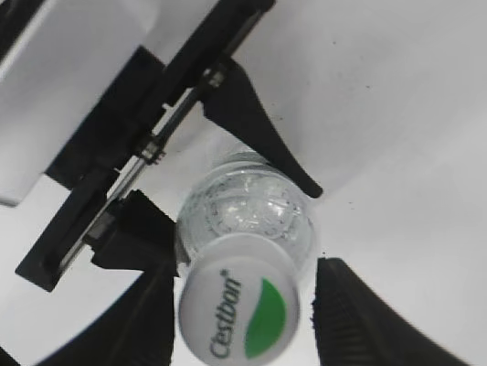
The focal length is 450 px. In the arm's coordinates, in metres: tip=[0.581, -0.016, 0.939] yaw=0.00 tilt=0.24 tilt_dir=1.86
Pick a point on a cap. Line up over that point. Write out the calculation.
Cap: at (238, 314)
Spot straight below the gripper: (246, 294)
Offset right in the picture ≈ -0.001 m
Offset up in the picture ≈ 0.001 m
Picture right, in the arm's axes = (cos(yaw), sin(yaw)) = (cos(0.00), sin(0.00)) = (1.000, 0.000)
Picture up, in the arm's axes = (-sin(yaw), cos(yaw)) = (0.000, 1.000)
Move = offset right × picture right + offset up × picture up = -0.001 × (1.000, 0.000) + 0.001 × (0.000, 1.000) = (-0.001, 0.001) m
New position = tip + move = (0.581, -0.016) + (-0.001, 0.001) = (0.580, -0.015) m
Length of the move = √((-0.001)² + 0.001²) = 0.001 m
Already lined up (within 0.02 m)? 0.001 < 0.02, so yes
